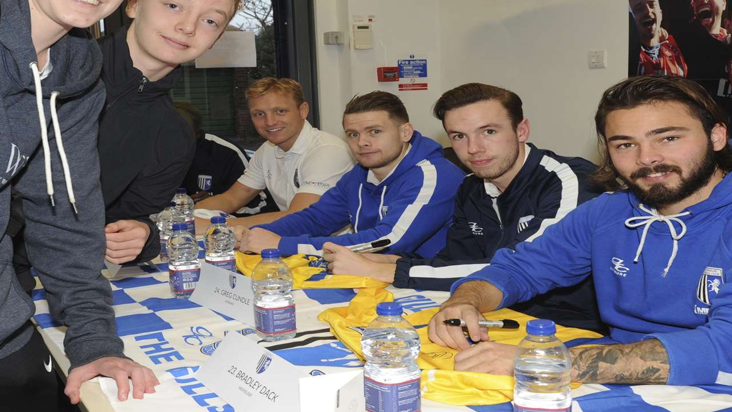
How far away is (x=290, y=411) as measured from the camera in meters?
1.16

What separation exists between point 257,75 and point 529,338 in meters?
4.67

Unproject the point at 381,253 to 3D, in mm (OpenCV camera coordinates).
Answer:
(53, 168, 2809)

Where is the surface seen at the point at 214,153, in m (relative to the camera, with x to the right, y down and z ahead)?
(-0.86, -0.29, 4.37)

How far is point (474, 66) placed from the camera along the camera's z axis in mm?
5701

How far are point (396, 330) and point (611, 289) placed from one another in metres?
0.66

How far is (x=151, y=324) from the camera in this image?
72.5 inches

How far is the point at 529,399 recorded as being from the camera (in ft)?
3.64

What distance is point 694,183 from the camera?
1666mm

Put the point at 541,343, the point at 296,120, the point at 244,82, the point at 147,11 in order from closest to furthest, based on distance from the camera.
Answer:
the point at 541,343 < the point at 147,11 < the point at 296,120 < the point at 244,82

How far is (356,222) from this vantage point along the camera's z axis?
322 cm

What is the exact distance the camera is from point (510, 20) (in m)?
5.33

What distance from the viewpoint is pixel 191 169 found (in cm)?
430

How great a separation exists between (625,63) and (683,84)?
3.03 meters

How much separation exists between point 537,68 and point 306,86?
1.65m

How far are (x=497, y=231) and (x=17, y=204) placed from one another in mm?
1498

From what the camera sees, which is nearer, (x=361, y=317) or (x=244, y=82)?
(x=361, y=317)

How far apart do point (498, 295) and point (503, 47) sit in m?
3.83

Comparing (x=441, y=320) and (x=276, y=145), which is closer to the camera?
(x=441, y=320)

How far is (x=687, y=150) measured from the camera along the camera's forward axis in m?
1.69

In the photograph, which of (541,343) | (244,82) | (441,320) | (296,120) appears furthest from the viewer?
(244,82)

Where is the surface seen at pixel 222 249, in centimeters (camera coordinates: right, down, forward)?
(-48, 14, 259)

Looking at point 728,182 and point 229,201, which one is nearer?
point 728,182
